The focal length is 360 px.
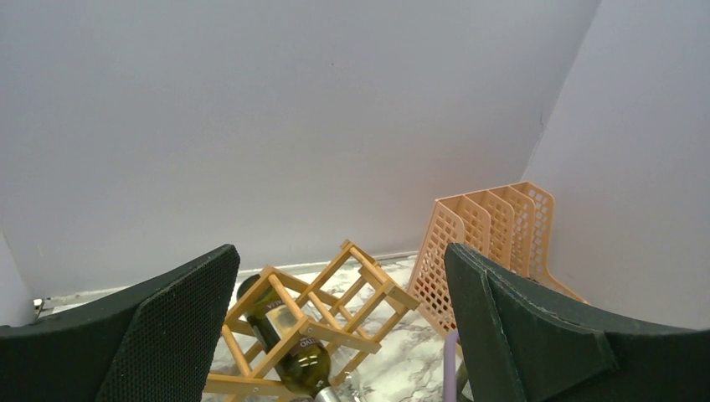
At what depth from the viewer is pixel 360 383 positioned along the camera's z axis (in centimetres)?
67.0

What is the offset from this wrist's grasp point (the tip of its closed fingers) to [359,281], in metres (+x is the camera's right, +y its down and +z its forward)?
(0.009, 0.130, 0.559)

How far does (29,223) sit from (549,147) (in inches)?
46.19

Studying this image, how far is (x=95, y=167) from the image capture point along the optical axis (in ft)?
2.067

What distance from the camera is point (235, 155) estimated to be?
28.01 inches

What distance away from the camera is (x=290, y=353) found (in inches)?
19.59

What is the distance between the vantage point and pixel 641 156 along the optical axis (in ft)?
2.537

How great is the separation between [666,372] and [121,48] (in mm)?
700

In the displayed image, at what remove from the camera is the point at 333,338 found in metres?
0.527

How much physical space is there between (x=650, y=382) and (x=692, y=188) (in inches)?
34.95

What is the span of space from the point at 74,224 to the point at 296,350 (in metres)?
0.503

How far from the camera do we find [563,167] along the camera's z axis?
947mm

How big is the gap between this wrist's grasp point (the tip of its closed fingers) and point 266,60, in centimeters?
58.1

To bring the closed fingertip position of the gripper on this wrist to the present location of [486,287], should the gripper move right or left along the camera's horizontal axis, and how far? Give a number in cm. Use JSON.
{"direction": "right", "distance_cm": 4.5}

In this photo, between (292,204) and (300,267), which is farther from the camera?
(300,267)

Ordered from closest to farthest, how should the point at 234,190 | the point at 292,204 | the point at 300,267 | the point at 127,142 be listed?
the point at 127,142 → the point at 234,190 → the point at 292,204 → the point at 300,267

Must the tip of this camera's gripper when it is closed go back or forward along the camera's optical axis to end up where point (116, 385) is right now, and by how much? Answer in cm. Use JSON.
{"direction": "back", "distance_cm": 7.6}

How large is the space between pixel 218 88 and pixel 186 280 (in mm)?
611

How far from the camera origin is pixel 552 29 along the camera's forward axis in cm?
82.6

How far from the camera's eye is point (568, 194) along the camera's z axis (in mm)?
942

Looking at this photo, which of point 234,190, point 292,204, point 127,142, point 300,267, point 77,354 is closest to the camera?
point 77,354

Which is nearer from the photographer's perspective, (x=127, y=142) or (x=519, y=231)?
(x=127, y=142)

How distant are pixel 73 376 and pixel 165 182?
70.9 cm

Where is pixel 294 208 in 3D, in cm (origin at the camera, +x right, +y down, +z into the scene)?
(-14.6, 0.8, 82.8)

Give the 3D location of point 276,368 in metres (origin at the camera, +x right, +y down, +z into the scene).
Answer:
(-0.114, 0.229, 0.505)

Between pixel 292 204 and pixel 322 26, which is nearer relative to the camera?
pixel 322 26

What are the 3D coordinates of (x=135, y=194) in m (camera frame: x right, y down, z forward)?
(-0.422, -0.020, 0.680)
